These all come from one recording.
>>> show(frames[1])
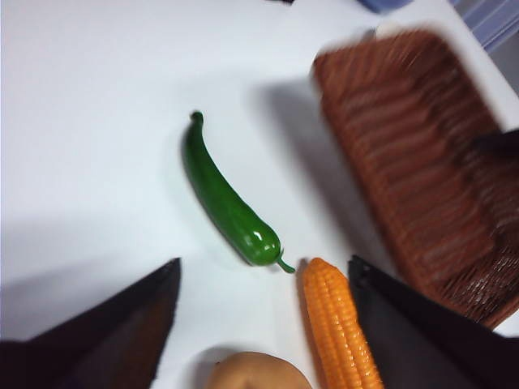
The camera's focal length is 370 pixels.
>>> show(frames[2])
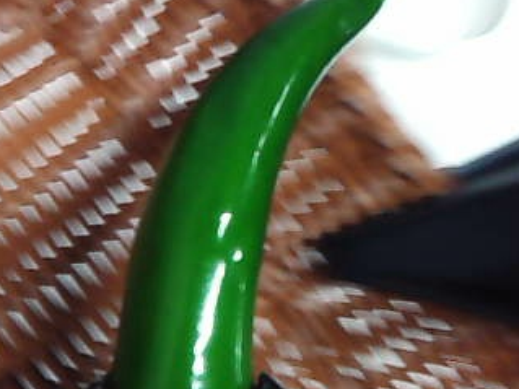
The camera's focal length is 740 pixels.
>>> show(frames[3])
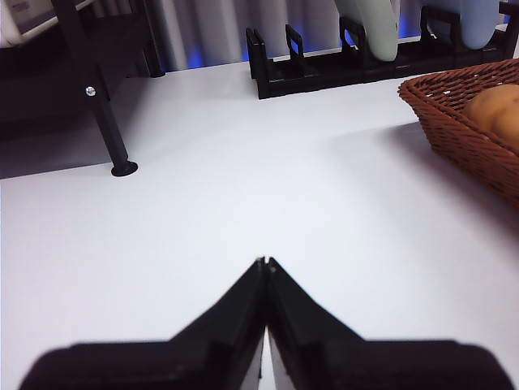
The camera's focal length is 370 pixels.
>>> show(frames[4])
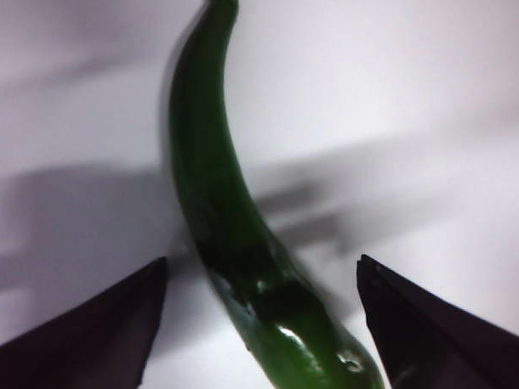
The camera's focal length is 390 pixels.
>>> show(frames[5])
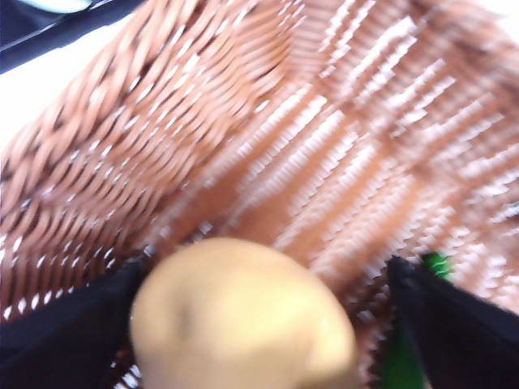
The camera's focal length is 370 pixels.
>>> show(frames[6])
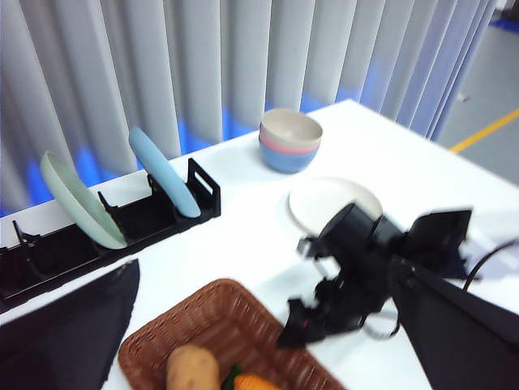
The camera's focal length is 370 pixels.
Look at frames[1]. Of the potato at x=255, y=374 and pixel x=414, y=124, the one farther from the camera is pixel x=414, y=124.
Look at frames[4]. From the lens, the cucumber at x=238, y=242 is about 0.120 meters away.
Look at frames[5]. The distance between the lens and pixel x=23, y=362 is 0.075 meters.
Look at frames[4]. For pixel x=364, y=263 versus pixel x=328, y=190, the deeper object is pixel x=328, y=190.
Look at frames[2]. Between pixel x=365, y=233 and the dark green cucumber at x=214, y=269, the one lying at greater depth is pixel x=365, y=233.
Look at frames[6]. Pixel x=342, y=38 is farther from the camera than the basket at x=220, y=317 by 0.496 meters.
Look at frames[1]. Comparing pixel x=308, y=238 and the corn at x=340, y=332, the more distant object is pixel x=308, y=238.
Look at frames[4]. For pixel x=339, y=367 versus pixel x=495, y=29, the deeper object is pixel x=495, y=29.
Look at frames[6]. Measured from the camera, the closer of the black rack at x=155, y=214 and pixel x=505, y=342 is pixel x=505, y=342.
